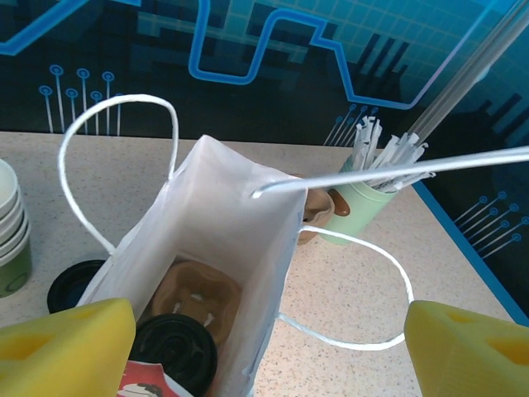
- Cutting the photo along a vertical line between the brown cup carrier at pixel [198, 295] and the loose black lid at pixel [73, 283], which half, right or left, would the loose black lid at pixel [73, 283] end up in?
- left
- If the loose black lid at pixel [73, 283] and the takeout coffee at pixel [172, 354] swapped places, which one would move leftward in the picture, the takeout coffee at pixel [172, 354] or the loose black lid at pixel [73, 283]?
- the takeout coffee
